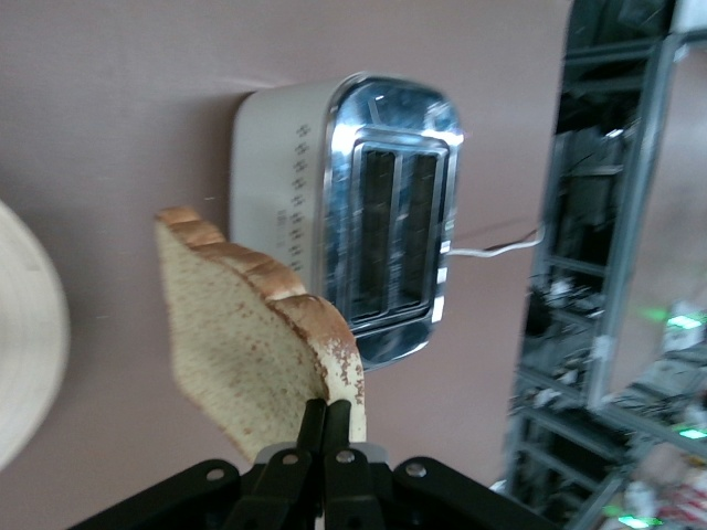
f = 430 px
the toaster @ <376, 232> camera depth: 349 millimetres.
depth at the surface at <101, 495>: 433 millimetres.
which farther the surface at <411, 455> vs the bread @ <249, 342>: The surface at <411, 455>.
